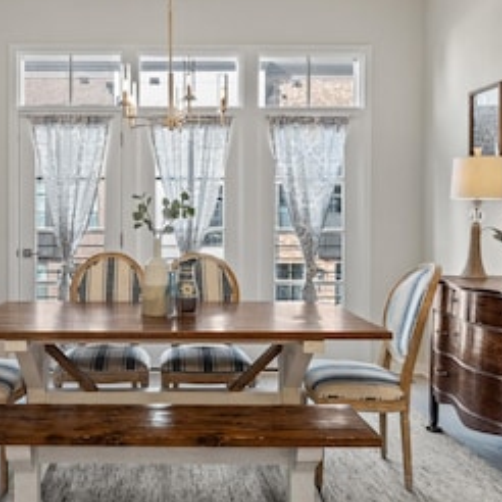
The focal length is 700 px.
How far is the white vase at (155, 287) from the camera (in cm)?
320.9
